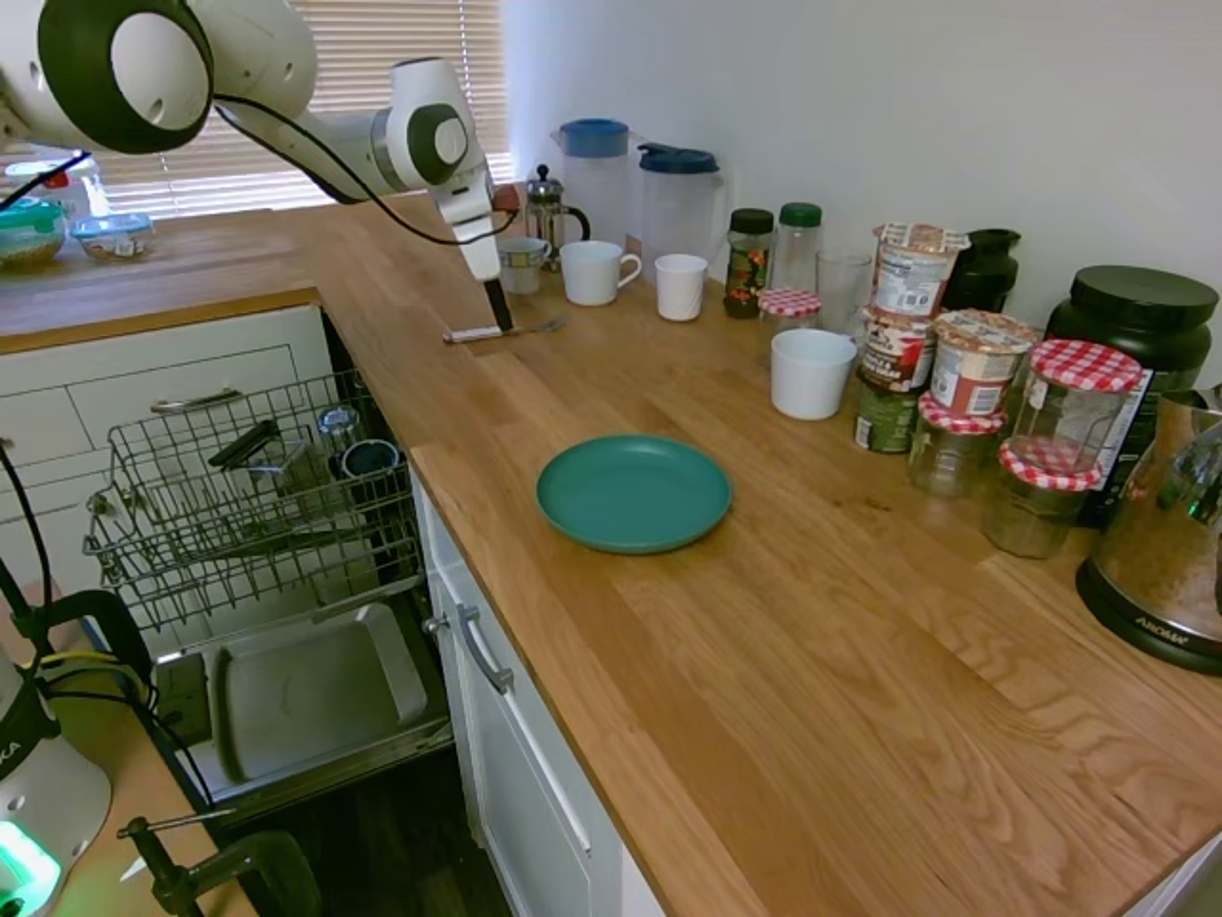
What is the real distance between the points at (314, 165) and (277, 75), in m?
0.22
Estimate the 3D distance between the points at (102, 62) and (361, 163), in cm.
40.8
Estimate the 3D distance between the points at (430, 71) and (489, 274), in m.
0.24
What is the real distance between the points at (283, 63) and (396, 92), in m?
0.24
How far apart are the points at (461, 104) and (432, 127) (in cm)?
10.0
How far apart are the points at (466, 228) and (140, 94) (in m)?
0.48
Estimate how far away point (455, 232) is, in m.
0.92
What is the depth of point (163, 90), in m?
0.47
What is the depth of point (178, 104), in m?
0.48
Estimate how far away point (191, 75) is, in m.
0.49
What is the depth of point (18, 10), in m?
0.45
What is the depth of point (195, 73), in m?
0.49
